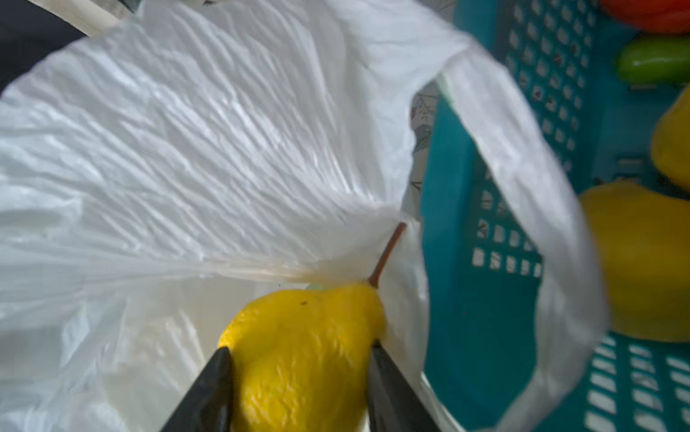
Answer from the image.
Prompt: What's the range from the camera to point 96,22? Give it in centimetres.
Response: 25.7 centimetres

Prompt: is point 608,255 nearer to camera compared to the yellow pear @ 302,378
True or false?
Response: false

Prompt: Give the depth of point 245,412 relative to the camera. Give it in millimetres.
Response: 78 millimetres

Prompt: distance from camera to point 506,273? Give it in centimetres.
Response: 14.5 centimetres

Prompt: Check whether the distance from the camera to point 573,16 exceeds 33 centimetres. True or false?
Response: false

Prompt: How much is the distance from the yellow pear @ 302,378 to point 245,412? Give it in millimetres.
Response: 16 millimetres

